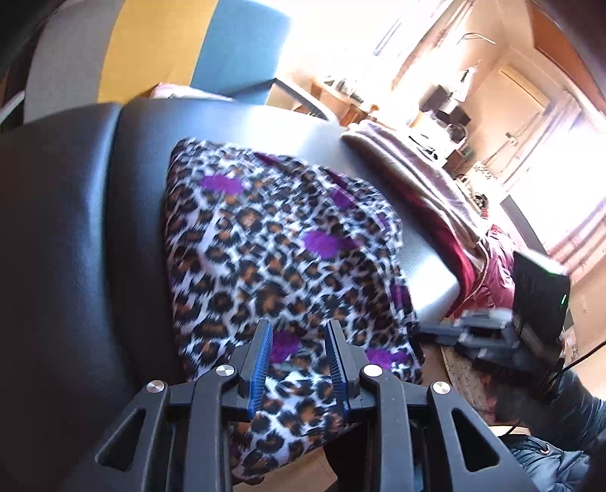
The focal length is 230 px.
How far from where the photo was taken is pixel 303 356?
0.159 m

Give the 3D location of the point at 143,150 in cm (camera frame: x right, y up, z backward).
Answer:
(-19.3, 13.6, -21.9)

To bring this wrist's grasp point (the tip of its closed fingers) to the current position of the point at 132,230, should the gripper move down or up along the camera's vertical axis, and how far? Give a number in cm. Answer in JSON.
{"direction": "up", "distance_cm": 6.0}

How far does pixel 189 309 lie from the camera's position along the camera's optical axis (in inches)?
5.29

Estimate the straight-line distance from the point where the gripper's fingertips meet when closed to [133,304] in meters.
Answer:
0.118

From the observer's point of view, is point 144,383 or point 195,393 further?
point 144,383

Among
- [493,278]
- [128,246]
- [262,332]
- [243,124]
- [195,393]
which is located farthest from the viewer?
[493,278]

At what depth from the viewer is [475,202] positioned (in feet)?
6.577

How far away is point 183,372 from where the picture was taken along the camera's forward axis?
126 millimetres

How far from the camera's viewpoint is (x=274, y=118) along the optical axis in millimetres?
427

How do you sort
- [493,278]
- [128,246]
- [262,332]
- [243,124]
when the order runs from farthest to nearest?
[493,278], [243,124], [128,246], [262,332]

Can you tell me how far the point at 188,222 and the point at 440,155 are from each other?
88.16 inches

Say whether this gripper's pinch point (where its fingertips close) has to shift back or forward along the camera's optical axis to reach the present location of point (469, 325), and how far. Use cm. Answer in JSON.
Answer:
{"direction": "forward", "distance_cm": 5.9}

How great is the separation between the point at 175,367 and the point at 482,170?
3016mm

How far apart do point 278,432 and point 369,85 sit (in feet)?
4.970

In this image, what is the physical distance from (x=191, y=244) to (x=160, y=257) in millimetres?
39

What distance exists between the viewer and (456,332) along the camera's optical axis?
7.34 inches

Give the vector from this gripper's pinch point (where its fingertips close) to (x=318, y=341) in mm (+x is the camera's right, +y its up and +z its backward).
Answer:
(15, -26, -35)

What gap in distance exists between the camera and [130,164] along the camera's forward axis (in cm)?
19.9

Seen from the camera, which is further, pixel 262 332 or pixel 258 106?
pixel 258 106

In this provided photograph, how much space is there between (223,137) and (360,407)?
14.22 inches

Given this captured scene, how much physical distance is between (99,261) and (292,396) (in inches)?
6.97

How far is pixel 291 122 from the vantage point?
1.479 ft

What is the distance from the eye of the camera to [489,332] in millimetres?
173

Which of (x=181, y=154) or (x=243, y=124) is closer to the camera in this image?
(x=181, y=154)

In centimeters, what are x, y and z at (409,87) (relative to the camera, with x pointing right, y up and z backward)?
(77.2, 120.2, -115.3)

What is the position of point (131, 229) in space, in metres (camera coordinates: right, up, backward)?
(-0.144, 0.026, -0.162)
